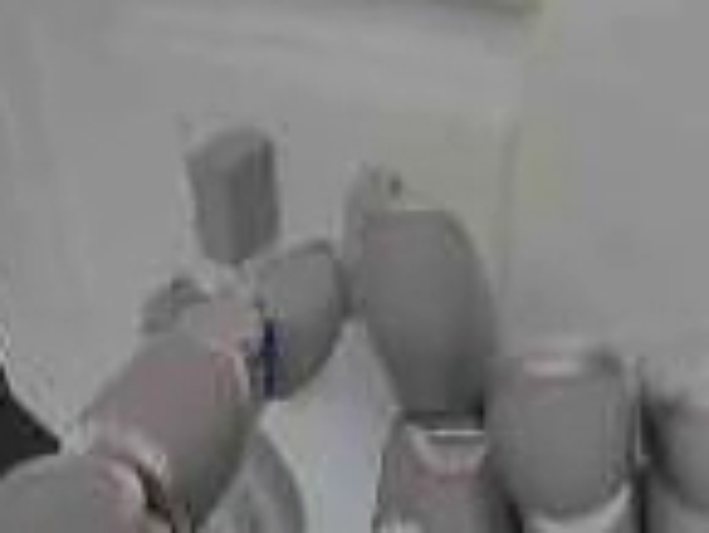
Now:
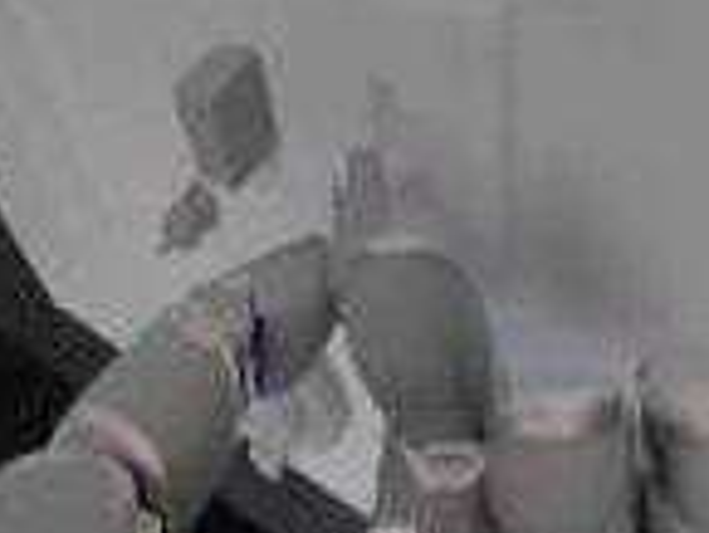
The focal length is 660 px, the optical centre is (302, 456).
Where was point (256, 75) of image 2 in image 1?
[267, 160]
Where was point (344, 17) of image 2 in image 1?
[361, 111]
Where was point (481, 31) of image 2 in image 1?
[489, 135]
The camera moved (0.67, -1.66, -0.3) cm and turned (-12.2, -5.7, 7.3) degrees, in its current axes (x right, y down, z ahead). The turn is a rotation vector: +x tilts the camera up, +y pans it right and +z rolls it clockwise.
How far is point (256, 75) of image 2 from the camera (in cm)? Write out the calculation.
Match in image 1: (267, 160)
Lens distortion: too large to triangulate
Estimated depth ≈ 13.3 cm
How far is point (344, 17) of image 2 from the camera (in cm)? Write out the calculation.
Match in image 1: (361, 111)
Lens distortion: too large to triangulate
Estimated depth ≈ 11.1 cm
